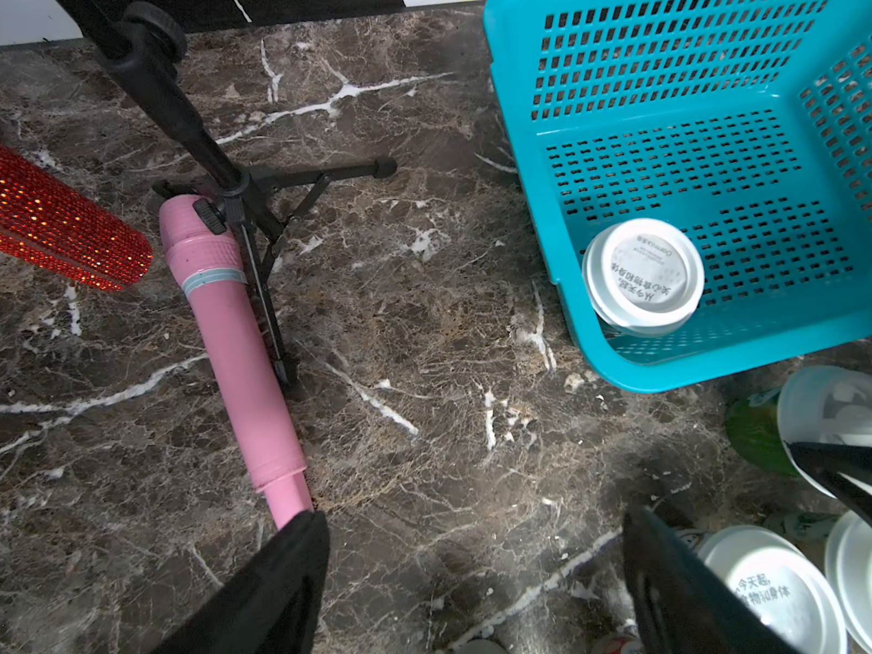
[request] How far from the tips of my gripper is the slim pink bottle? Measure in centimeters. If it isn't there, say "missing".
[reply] 22.0
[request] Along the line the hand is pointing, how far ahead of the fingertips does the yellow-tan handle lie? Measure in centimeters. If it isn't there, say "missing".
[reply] missing
